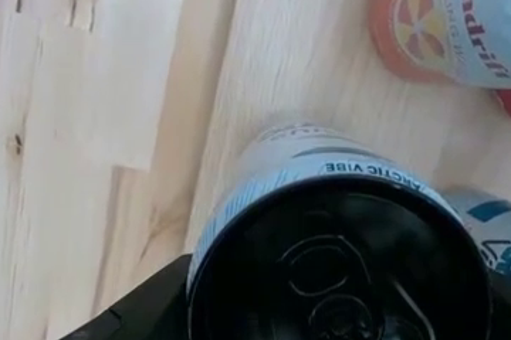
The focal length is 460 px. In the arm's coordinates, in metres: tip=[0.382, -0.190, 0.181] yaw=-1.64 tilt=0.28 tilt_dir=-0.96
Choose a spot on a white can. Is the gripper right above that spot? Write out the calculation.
White can: pixel (315, 213)
Going straight down, the gripper lands at: (330, 280)
Gap right in the picture ~ -0.009 m
Gap up in the picture ~ 0.020 m
Picture right, in the arm's axes = (cos(yaw), sin(yaw)) = (cos(-1.64), sin(-1.64)) = (-0.069, -0.998)
Picture up, in the arm's axes = (-sin(yaw), cos(yaw)) = (0.998, -0.069)
Move = gap right * picture right + gap up * picture up = -0.009 * (-0.069, -0.998) + 0.020 * (0.998, -0.069) = (0.021, 0.008) m
Target = tip + move = (0.382, -0.190) + (0.021, 0.008) = (0.403, -0.182) m
Distance to move = sqrt(0.021**2 + 0.008**2) = 0.022 m
Lined up (within 0.02 m)? 0.022 >= 0.02, so no
